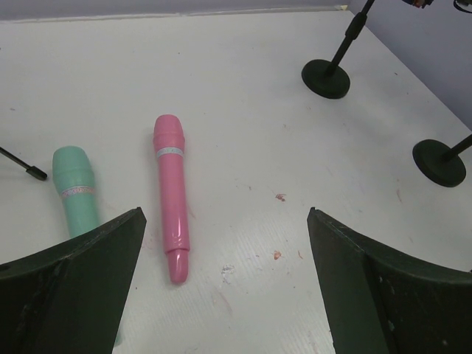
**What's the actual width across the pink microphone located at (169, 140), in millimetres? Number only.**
31

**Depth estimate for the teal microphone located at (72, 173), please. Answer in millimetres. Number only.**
341

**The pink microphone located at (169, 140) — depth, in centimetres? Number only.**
40.0

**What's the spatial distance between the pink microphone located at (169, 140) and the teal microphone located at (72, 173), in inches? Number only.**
5.0

